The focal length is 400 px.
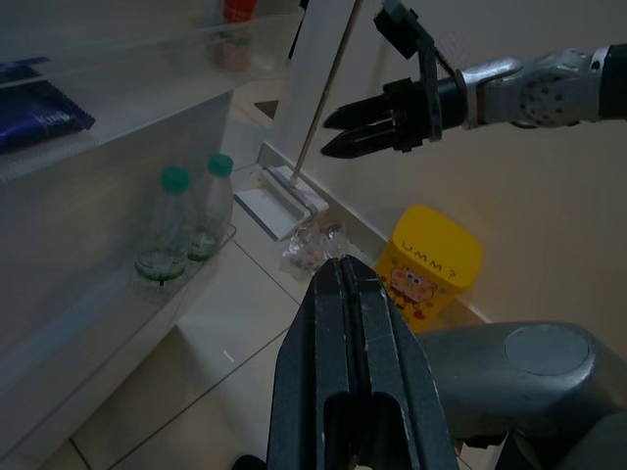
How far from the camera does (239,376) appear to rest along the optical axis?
2.760 feet

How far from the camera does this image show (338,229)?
3.323 feet

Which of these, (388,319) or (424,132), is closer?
(388,319)

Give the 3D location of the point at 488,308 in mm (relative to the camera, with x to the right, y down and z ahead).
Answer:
(409, 178, 942)

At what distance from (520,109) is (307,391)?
347 millimetres

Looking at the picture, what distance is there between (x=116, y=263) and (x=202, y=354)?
471 mm

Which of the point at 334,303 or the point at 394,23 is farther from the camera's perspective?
the point at 394,23

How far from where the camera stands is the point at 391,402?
0.064 metres

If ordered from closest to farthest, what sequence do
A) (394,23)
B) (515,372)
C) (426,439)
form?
(426,439) < (515,372) < (394,23)

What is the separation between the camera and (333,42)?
899mm

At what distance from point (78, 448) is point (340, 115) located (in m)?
0.653

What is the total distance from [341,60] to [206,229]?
0.638 metres

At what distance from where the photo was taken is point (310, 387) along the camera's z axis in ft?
0.221

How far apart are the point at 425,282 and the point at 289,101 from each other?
0.553 m

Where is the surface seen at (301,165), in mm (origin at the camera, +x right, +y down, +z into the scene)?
(-39, -173, 1013)

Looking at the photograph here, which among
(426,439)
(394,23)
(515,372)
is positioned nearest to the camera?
(426,439)

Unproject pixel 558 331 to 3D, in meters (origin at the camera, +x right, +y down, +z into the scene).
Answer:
(0.157, 0.063, 0.256)

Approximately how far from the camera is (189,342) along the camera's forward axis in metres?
0.840

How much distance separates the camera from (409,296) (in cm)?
90.6

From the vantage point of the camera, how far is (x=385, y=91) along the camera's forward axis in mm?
363

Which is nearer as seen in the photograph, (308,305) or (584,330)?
(308,305)

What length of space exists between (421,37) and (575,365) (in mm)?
272

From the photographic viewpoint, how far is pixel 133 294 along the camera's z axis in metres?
0.443
